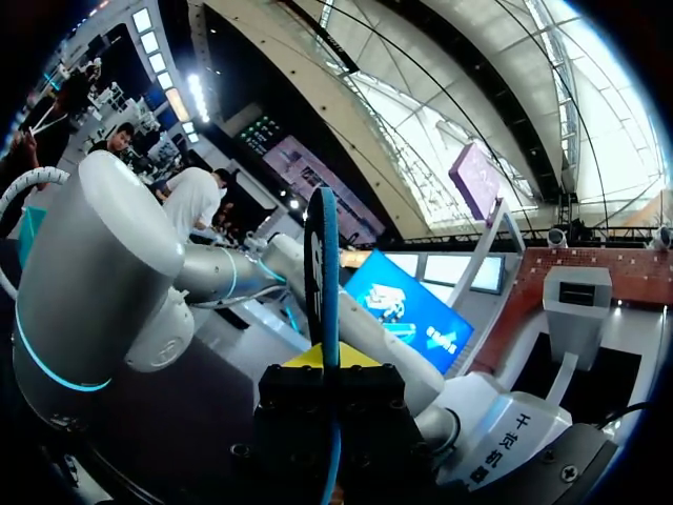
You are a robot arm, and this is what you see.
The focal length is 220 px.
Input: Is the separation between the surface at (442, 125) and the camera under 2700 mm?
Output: no
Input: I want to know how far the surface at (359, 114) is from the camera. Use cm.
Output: Looks like 471.0 cm.
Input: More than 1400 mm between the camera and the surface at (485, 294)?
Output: yes
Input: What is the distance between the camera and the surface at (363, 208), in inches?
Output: It's 253.1 in away.
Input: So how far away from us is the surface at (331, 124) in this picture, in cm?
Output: 479.7 cm from the camera.
